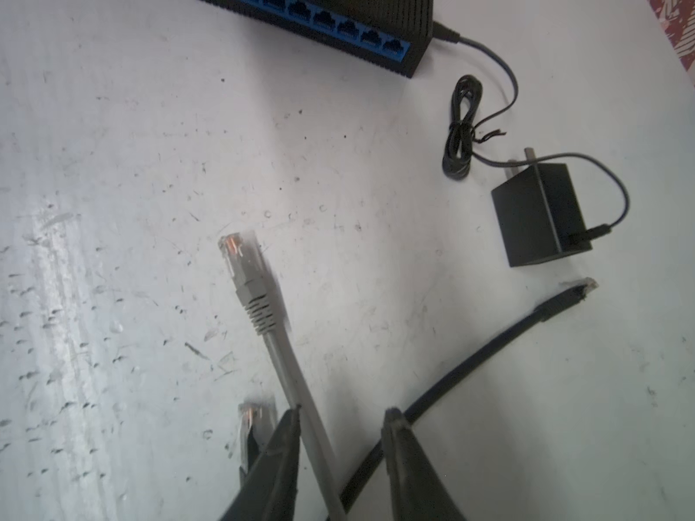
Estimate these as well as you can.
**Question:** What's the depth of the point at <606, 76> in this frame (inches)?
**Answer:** Approximately 10.4 inches.

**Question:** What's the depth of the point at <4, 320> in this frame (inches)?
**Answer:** Approximately 4.3 inches.

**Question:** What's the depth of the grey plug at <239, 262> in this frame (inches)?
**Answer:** Approximately 5.4 inches.

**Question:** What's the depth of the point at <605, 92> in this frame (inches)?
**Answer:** Approximately 10.2 inches.

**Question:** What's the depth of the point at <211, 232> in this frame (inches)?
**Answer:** Approximately 5.4 inches.

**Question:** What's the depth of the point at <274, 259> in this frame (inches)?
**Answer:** Approximately 5.7 inches.

